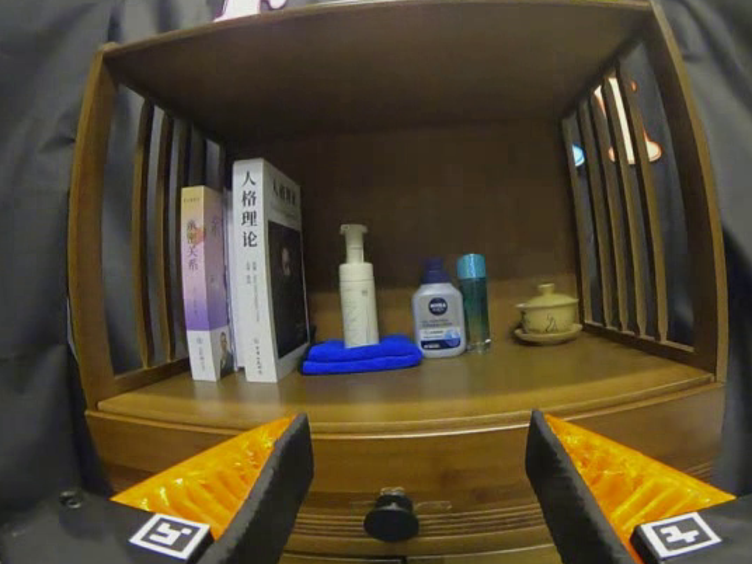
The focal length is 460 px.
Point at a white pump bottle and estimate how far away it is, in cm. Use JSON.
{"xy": [358, 271], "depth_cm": 56.2}
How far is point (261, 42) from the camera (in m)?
0.390
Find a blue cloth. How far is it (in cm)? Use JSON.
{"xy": [334, 358], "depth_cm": 48.5}
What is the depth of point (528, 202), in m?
0.683
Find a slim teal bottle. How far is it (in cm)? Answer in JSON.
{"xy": [470, 267], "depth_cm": 57.3}
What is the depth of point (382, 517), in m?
0.255
